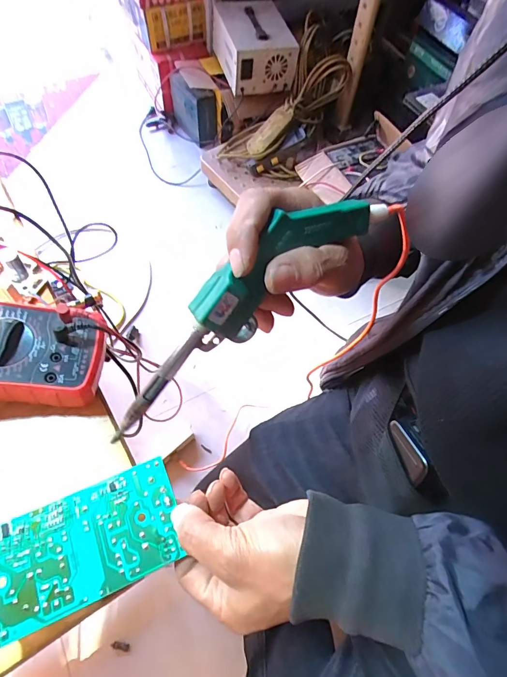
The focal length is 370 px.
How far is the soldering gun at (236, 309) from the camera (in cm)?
23.8
